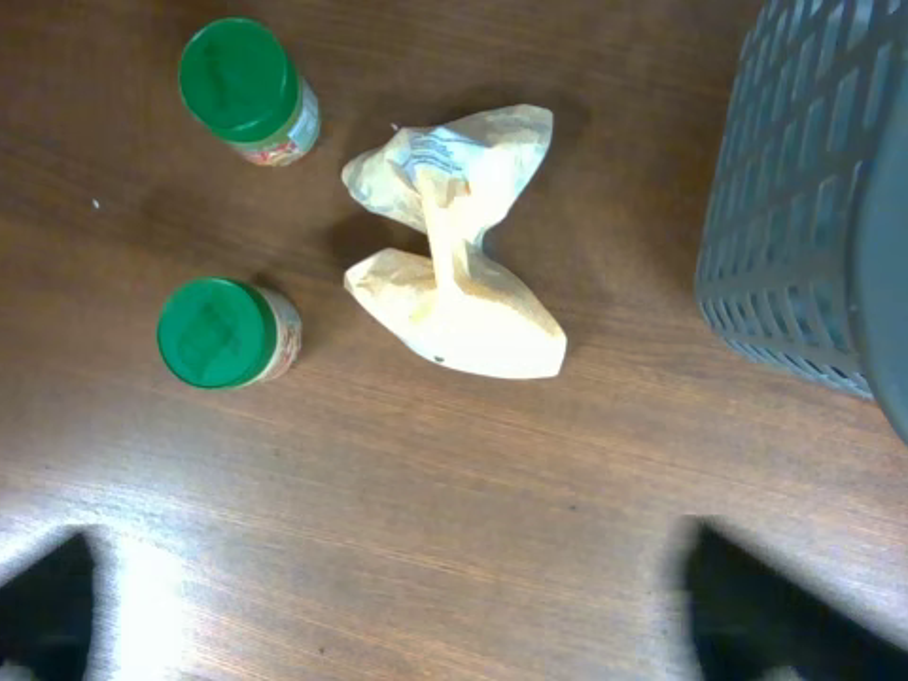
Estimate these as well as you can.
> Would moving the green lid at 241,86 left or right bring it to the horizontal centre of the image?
right
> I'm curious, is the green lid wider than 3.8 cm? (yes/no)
Yes
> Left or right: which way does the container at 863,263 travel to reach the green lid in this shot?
left
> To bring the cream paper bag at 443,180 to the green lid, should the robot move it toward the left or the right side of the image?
left
